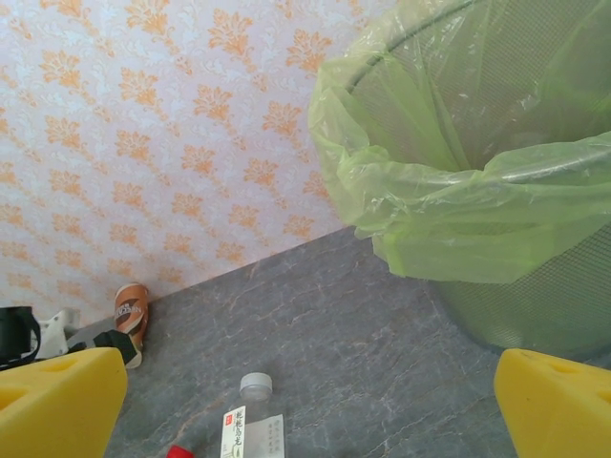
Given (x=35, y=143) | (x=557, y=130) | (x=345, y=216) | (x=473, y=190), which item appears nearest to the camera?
(x=473, y=190)

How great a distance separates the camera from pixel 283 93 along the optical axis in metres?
0.490

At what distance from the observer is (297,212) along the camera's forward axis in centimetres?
62.3

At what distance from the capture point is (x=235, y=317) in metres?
0.618

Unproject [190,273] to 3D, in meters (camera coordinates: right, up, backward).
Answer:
(-0.231, -0.092, -0.725)

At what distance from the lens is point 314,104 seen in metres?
0.288

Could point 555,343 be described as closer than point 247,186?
Yes

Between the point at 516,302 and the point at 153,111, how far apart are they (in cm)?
48.3

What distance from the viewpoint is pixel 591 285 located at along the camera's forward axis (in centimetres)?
27.2

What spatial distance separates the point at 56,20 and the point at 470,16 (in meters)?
0.454

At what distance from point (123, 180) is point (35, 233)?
0.733 feet

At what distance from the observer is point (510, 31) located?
1.157ft

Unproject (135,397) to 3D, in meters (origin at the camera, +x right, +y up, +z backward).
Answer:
(-0.283, -0.279, -0.601)

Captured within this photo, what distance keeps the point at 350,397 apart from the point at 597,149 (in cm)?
36.8

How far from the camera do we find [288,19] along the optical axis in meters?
0.430

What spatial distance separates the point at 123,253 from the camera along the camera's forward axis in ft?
2.257

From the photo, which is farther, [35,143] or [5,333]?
[35,143]

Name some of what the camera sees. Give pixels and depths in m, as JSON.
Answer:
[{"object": "bin", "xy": [458, 182], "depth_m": 0.197}]
